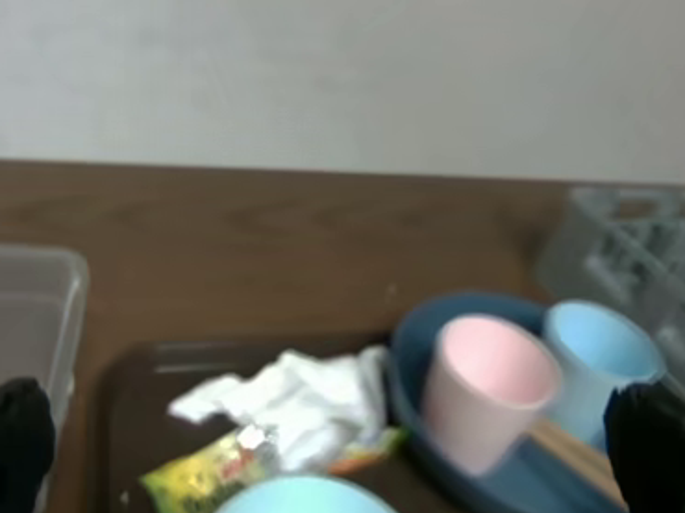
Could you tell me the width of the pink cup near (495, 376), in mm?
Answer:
72 millimetres
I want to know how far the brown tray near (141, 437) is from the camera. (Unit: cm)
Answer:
37.4 centimetres
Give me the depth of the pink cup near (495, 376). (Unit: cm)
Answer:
40.1 centimetres
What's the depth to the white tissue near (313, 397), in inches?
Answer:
16.0 inches
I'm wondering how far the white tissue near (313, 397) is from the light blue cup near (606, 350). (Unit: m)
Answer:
0.214 metres
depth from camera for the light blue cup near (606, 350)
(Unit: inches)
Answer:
17.1 inches
